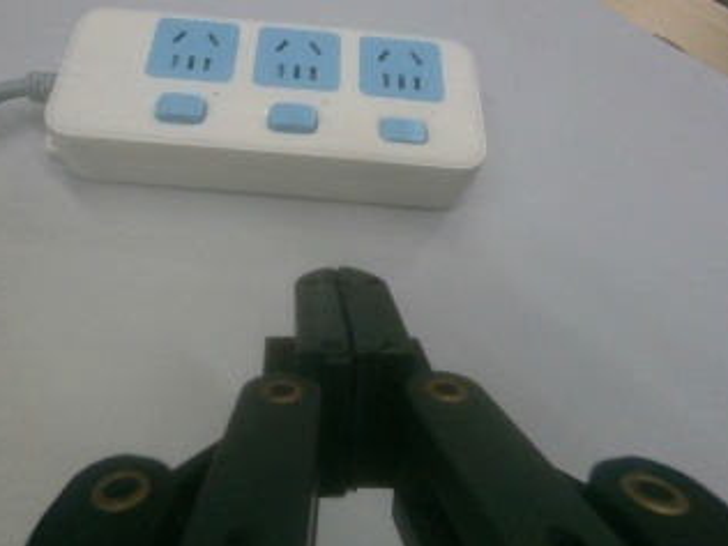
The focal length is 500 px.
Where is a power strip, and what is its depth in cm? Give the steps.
Position in the image: (201, 102)
Endpoints: (53, 90), (482, 125)
Size in pixels = √((482 - 53)² + (125 - 90)²) = 430 px
True size ≈ 16.5 cm
Distance from the camera = focal length · true size / size in pixels = 500 · 16.5 / 430 = 19.2 cm
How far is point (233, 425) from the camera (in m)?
0.066
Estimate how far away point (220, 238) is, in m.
0.198
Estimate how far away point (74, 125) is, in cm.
18.2
